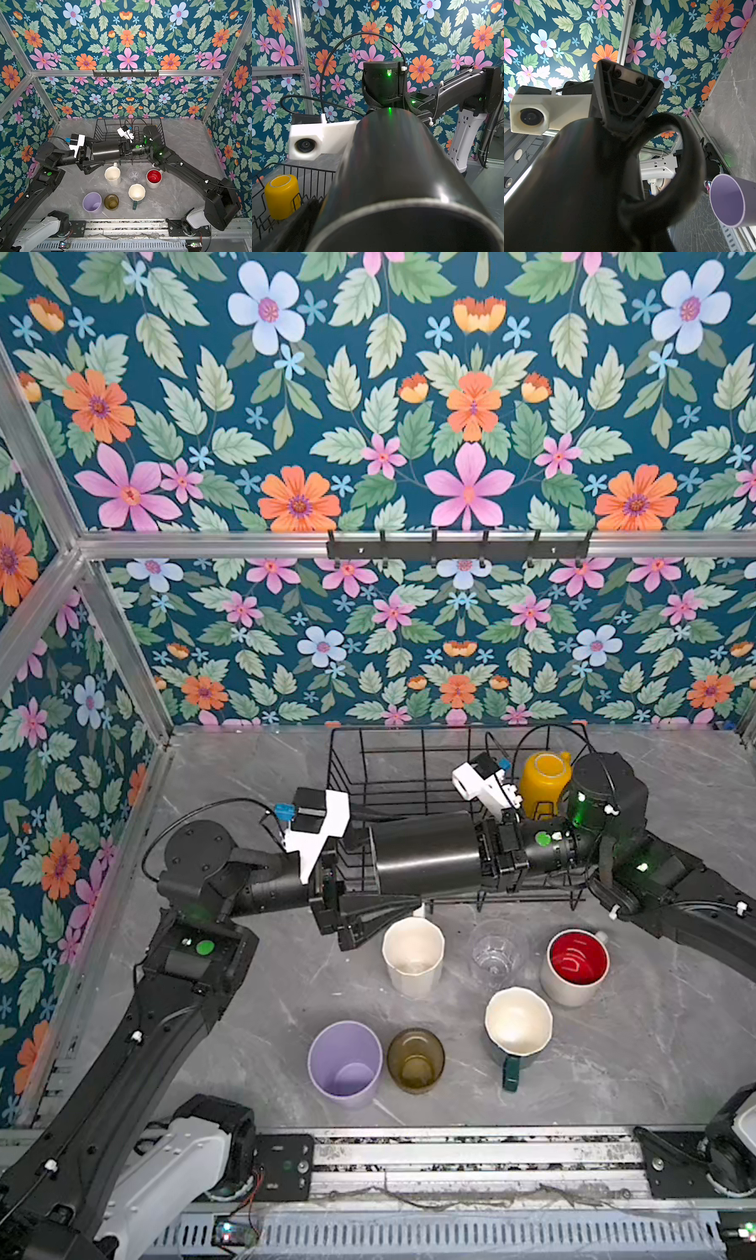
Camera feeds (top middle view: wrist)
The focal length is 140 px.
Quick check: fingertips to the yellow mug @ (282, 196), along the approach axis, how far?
21.8 centimetres.
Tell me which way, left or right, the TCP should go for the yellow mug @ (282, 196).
Left.
